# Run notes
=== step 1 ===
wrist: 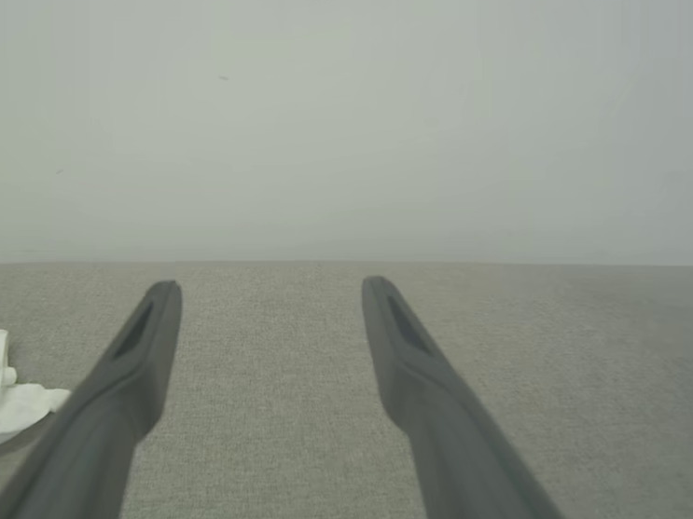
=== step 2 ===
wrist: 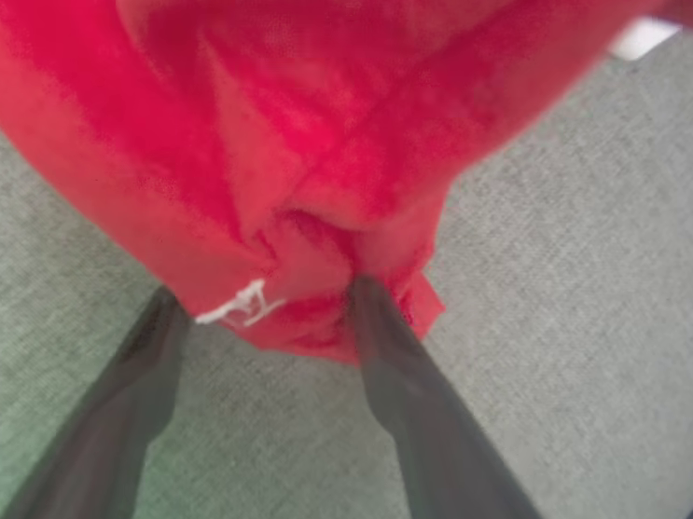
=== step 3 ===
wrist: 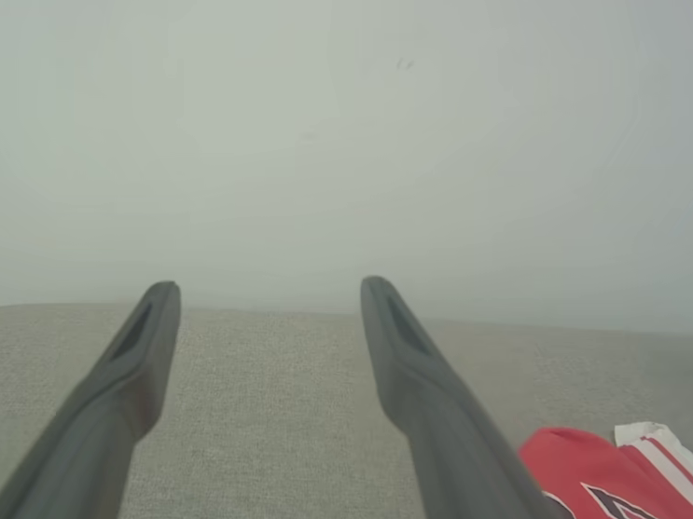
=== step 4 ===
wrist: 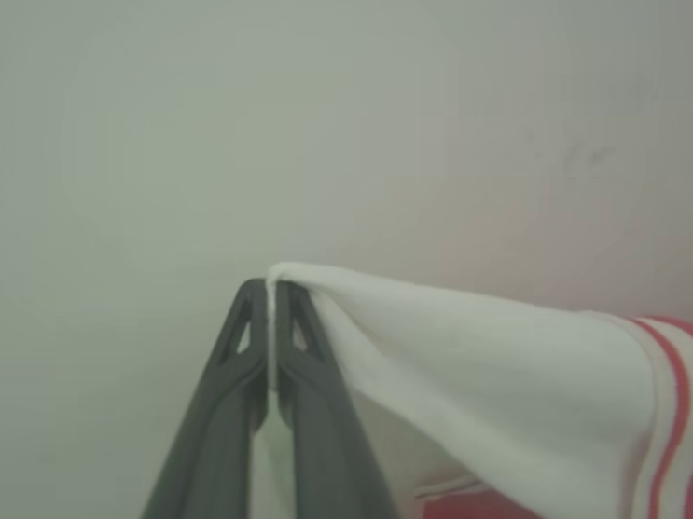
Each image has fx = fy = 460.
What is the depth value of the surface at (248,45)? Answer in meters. 0.185 m
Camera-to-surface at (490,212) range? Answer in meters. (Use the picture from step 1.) 0.666 m
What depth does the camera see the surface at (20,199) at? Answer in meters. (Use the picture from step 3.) 0.550 m
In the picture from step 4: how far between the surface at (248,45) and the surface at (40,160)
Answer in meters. 0.110 m
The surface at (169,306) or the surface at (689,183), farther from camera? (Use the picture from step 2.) The surface at (689,183)
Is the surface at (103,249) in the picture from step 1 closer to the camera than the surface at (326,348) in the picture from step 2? No
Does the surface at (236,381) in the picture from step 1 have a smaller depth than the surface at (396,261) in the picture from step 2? No
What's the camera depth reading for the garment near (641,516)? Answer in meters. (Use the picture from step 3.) 0.239 m
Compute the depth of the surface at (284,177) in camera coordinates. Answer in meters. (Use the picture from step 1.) 0.582 m
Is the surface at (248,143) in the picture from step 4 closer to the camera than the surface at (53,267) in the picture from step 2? No
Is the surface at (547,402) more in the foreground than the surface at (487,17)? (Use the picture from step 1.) Yes
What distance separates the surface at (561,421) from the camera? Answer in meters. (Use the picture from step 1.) 0.296 m
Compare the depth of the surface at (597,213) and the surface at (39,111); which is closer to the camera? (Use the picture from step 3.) The surface at (39,111)
